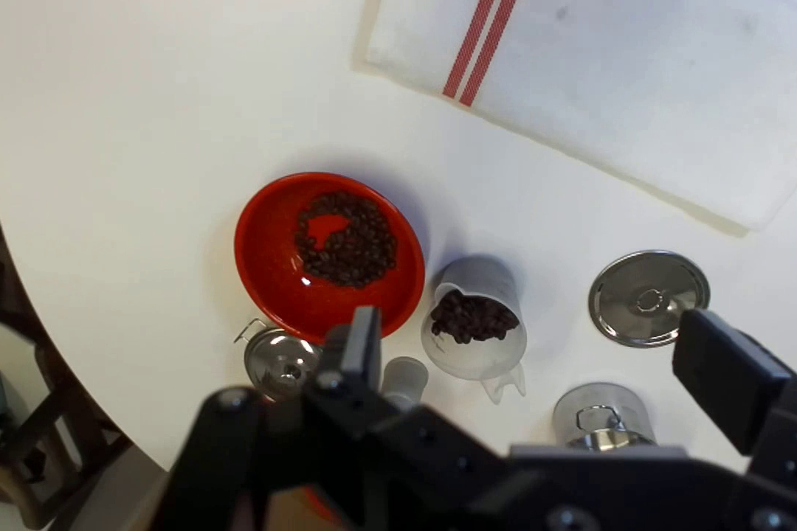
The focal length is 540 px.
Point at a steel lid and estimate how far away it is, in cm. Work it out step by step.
Pixel: (651, 285)
Edge pixels: (607, 336), (684, 258)
Apparent span = sqrt((684 - 607)^2 + (336 - 258)^2) = 110 px
True span: about 9.6 cm
Distance = focal length * true span / apparent span = 540 * 9.6 / 110 = 47.1 cm
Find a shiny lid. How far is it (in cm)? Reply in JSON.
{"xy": [280, 356], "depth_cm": 52.1}
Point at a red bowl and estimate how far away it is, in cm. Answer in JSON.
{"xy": [300, 299], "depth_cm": 49.9}
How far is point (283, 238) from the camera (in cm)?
48.8
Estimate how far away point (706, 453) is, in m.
0.55
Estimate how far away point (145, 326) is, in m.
0.59
